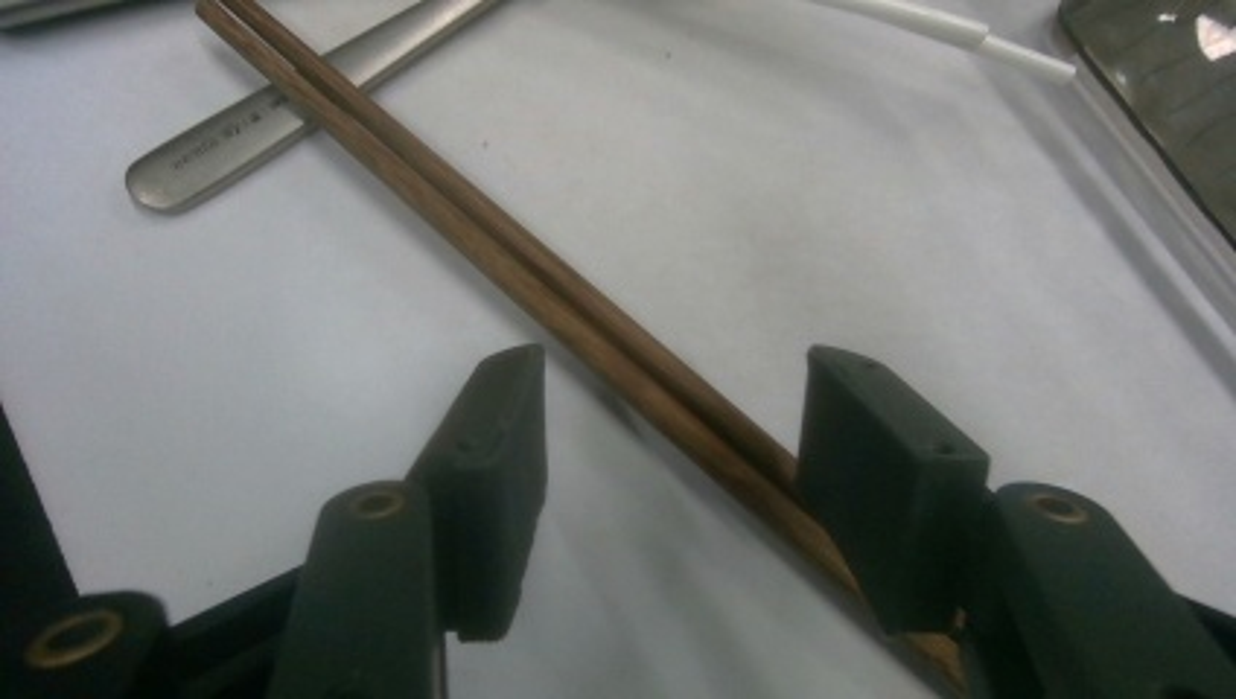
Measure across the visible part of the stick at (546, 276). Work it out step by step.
True size ≈ 1.2 cm
Edge pixels: (522, 304), (560, 261)
Size in the image = sqrt((560 - 522)^2 + (304 - 261)^2) = 57 px
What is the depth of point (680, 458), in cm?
12.3
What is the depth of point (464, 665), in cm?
10.7
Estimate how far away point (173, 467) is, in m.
0.109
